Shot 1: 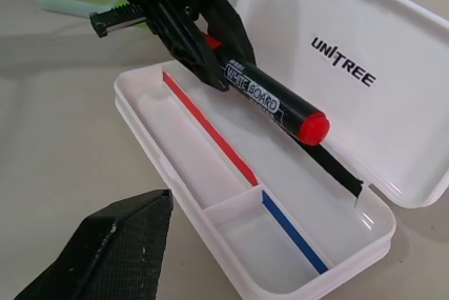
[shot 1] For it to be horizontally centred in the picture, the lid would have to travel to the left.
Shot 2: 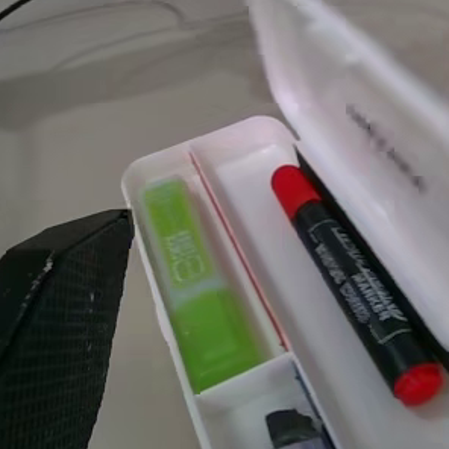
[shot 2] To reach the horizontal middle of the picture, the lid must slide left.
